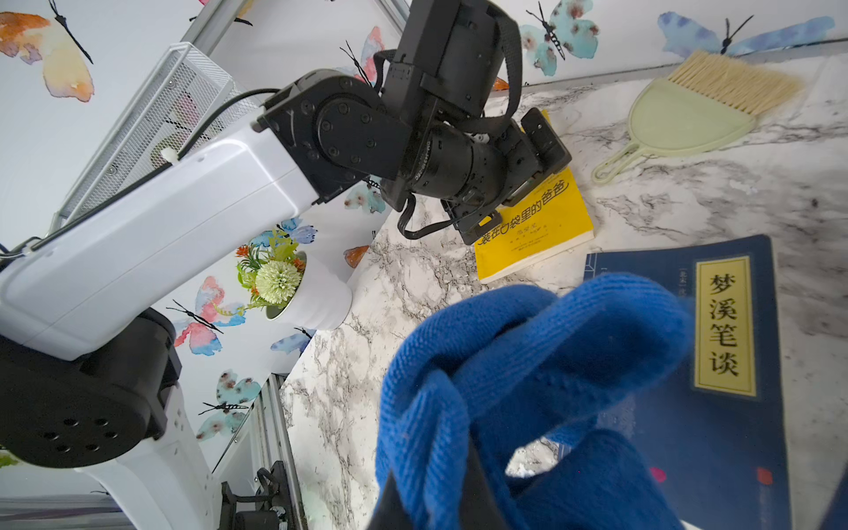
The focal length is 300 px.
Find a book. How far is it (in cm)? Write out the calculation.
Position in the image: (546, 225)
Opposite edges: (474, 248), (583, 201)
Span in the image = √((583 − 474)² + (248 − 201)²) = 119 px
Real span ≈ 14.0 cm
Distance = focal length × real span / span in the image = 300 × 14.0 / 119 = 35.3 cm
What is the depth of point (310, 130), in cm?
15.9
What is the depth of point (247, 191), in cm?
16.7
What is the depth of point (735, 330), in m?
0.208
